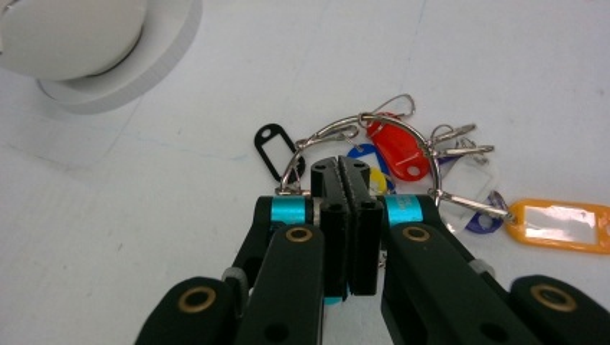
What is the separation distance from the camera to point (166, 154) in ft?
0.741

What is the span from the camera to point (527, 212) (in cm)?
14.9

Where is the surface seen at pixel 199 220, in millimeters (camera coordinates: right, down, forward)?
(-67, 31, 197)

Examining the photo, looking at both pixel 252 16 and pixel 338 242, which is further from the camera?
pixel 252 16

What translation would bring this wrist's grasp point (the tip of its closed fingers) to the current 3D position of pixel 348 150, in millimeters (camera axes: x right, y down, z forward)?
(17, -19, 76)

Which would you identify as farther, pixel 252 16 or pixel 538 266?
pixel 252 16

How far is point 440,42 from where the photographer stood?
0.200m

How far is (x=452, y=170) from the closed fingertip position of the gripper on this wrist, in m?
0.089

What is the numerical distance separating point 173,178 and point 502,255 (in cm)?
20.0

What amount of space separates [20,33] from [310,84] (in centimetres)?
18.1

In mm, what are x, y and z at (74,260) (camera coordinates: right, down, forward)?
(-157, 61, 211)

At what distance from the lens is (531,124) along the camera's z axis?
0.542ft

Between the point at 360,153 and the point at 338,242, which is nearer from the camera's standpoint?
the point at 338,242

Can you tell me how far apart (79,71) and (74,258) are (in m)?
0.136

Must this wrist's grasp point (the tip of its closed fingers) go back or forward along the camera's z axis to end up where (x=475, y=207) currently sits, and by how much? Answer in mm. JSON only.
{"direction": "forward", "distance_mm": 44}

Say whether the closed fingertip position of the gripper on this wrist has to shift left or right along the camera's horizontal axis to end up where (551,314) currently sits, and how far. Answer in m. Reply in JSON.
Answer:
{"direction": "right", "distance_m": 0.031}

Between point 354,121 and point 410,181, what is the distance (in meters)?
0.051

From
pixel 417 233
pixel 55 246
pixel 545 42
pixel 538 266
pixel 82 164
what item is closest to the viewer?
pixel 417 233

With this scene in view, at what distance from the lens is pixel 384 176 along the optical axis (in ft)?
0.562

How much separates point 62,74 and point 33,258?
134 mm

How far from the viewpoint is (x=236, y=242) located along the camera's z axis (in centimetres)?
18.5

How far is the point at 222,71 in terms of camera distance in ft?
0.799

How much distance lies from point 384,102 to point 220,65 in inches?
5.26

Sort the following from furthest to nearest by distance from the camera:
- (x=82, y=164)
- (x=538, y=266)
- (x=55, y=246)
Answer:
(x=82, y=164) > (x=55, y=246) > (x=538, y=266)

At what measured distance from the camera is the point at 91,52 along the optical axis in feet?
0.726

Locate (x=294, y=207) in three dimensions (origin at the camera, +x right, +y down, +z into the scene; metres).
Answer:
(-0.003, 0.010, 0.089)

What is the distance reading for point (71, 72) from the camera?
0.751ft
